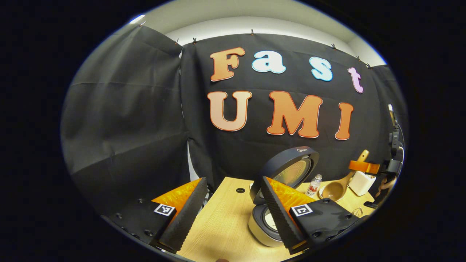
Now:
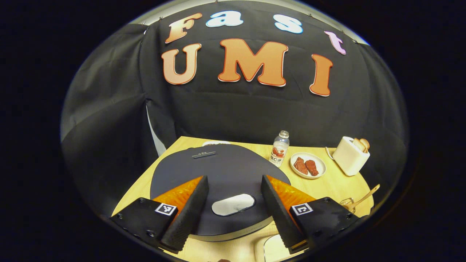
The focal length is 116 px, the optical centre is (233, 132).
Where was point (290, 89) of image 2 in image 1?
[321, 138]
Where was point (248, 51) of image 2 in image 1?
[293, 106]
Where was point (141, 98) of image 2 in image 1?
[184, 137]
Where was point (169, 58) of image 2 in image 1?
[216, 100]
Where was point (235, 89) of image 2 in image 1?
[279, 141]
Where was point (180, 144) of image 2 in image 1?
[227, 185]
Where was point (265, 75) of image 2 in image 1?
[304, 129]
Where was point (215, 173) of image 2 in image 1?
hidden
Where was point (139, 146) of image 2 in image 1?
[178, 181]
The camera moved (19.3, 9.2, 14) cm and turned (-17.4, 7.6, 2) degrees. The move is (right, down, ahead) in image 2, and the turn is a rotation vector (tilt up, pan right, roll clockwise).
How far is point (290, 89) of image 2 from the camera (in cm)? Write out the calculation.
Match in image 1: (321, 138)
Lens distortion: too large to triangulate
Depth: about 52.5 cm
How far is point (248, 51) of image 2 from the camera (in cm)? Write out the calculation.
Match in image 1: (293, 106)
Lens distortion: too large to triangulate
Depth: about 44.9 cm
